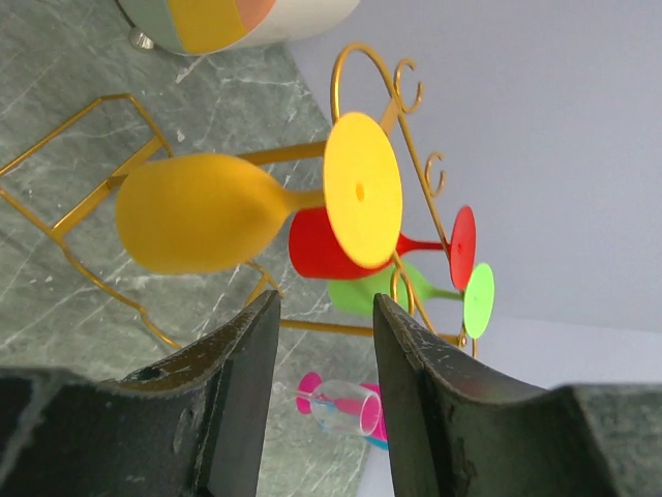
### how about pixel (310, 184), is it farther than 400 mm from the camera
yes

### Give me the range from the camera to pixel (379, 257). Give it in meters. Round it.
roughly 0.20 m

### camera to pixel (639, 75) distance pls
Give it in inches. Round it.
roughly 20 in

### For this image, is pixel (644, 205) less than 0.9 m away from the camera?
yes

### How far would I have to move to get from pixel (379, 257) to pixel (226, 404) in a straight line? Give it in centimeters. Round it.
roughly 14 cm

